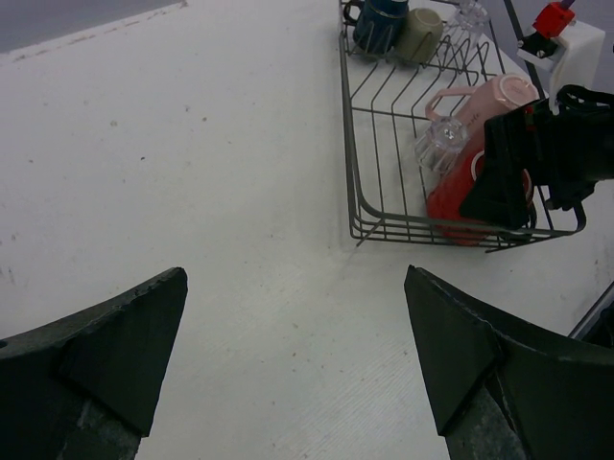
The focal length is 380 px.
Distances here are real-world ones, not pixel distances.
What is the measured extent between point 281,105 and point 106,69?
9.07 inches

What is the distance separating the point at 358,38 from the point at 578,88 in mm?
334

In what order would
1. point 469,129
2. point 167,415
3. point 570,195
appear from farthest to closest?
point 469,129 → point 167,415 → point 570,195

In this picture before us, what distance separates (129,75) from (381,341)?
1.508ft

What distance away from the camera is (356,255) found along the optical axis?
1.458 feet

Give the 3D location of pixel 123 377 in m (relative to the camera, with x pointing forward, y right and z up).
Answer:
(0.103, -0.053, -0.040)

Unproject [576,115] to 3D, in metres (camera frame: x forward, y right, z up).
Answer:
(0.293, 0.208, 0.093)

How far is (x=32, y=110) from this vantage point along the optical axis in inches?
17.23

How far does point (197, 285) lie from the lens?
1.293ft

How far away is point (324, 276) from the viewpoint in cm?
42.6

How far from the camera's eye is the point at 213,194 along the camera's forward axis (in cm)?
44.0

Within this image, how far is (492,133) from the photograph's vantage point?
0.312 meters

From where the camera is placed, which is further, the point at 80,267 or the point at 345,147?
the point at 345,147

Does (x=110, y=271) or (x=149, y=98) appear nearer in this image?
(x=110, y=271)

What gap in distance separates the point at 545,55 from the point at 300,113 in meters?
0.298

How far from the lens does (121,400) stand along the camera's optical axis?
10.2cm

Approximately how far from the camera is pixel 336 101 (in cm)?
53.4

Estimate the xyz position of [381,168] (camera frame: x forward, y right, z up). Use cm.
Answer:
(50.2, 9.2, 8.7)

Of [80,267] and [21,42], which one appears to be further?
[21,42]

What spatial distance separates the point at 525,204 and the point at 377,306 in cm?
18.5

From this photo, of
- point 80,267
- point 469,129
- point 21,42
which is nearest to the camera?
point 80,267

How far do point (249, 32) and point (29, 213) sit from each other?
38.6 cm

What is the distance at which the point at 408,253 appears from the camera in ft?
1.503
